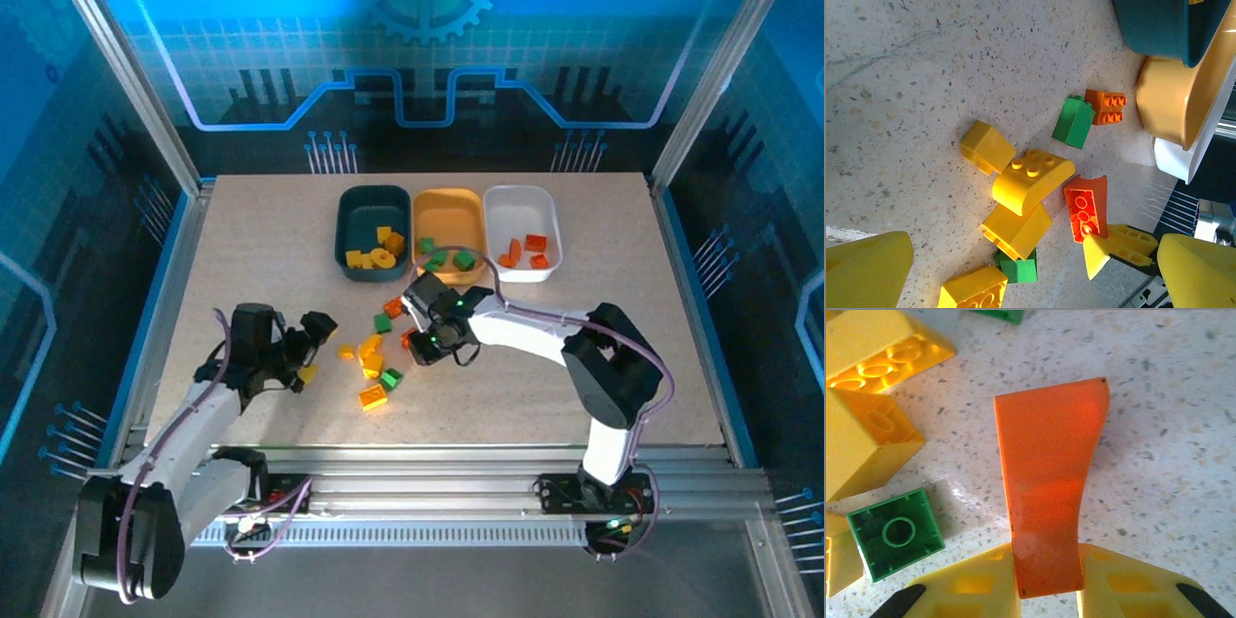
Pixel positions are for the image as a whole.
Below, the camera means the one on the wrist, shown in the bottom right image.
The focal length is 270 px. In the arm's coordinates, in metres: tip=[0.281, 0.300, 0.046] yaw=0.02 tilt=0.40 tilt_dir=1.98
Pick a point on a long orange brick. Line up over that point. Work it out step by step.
Long orange brick: pixel (1051, 488)
Where the gripper would land: (1048, 556)
Offset right in the picture ≈ 0.003 m
Offset up in the picture ≈ 0.027 m
Picture right, in the arm's axes = (cos(yaw), sin(yaw)) = (cos(0.02), sin(0.02)) = (1.000, 0.020)
Picture up, in the arm's axes = (-sin(yaw), cos(yaw)) = (-0.020, 1.000)
Move = offset right × picture right + offset up × picture up = 0.003 × (1.000, 0.020) + 0.027 × (-0.020, 1.000) = (0.002, 0.027) m
Target = tip + move = (0.281, 0.300) + (0.002, 0.027) = (0.283, 0.327) m
Length of the move = √(0.002² + 0.027²) = 0.027 m
Lined up to begin with (within 0.02 m)? 0.027 ≥ 0.02, so no
